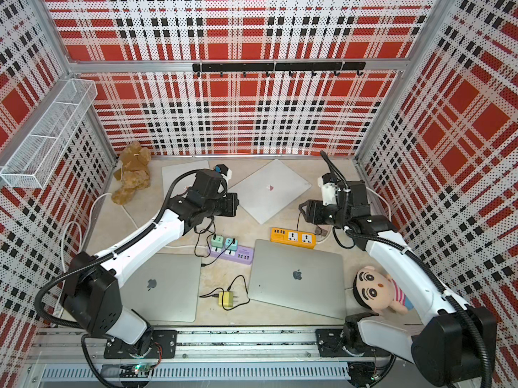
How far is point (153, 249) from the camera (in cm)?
51.4
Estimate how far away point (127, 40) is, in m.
0.860
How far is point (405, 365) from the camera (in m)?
0.719
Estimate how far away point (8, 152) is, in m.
0.651
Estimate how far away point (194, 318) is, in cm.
79.2
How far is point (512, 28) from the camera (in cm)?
60.6
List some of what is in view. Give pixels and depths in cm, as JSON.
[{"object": "black charger cable yellow adapter", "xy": [226, 299], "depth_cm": 81.1}, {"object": "black hook rail", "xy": [268, 67], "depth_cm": 90.6}, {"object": "purple power strip", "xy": [243, 254], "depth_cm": 89.3}, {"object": "brown teddy bear", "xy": [134, 173], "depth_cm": 97.1}]
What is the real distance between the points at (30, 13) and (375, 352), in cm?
138.8
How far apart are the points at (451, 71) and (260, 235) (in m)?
0.780
